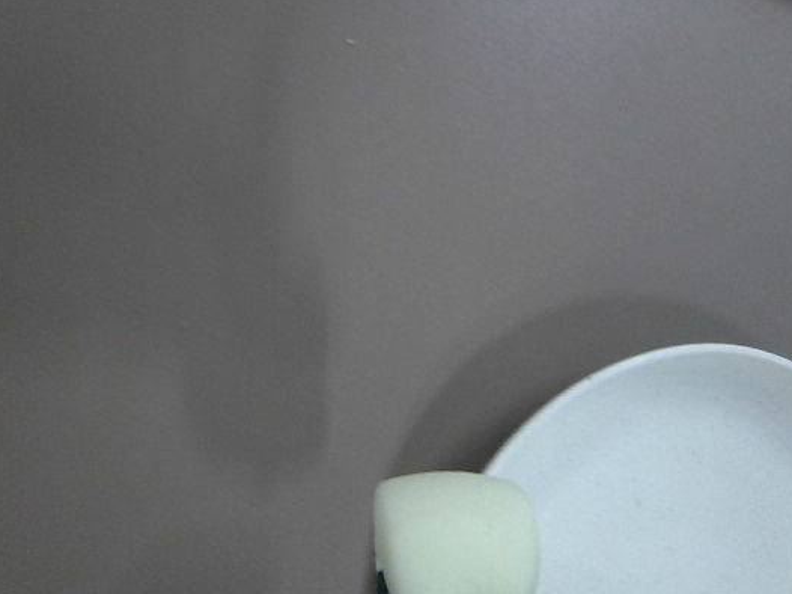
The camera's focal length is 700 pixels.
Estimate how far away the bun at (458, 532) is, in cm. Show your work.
Physical size ≈ 3.2 cm
Edge pixels: (375, 532), (536, 532)
Size in the image = 536 − 375 = 161 px
Depth = focal length × physical size ÷ size in the image = 700 × 3.2 ÷ 161 = 13.9 cm
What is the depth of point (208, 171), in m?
0.22
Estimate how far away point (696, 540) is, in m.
0.25
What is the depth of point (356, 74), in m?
0.23
